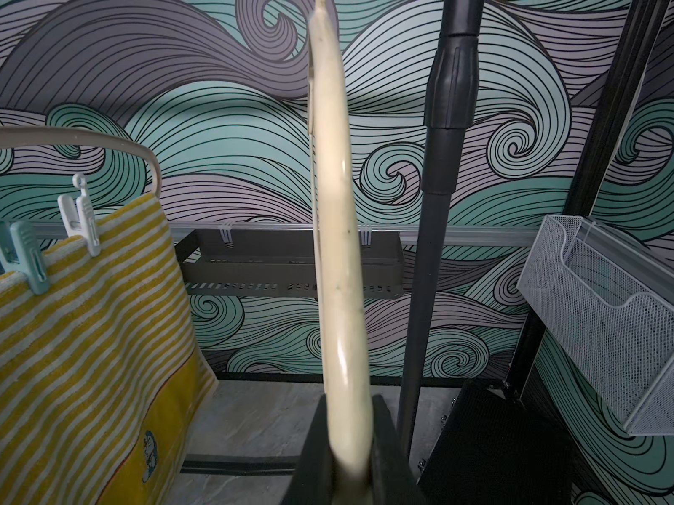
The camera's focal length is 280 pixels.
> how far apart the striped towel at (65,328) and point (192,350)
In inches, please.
about 8.8 in
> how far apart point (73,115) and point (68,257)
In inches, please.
about 16.6 in
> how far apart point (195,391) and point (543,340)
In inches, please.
about 27.3 in
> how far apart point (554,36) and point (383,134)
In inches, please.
about 11.3 in
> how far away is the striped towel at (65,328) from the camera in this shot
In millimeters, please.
about 262 mm
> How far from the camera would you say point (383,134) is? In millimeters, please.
about 498 mm
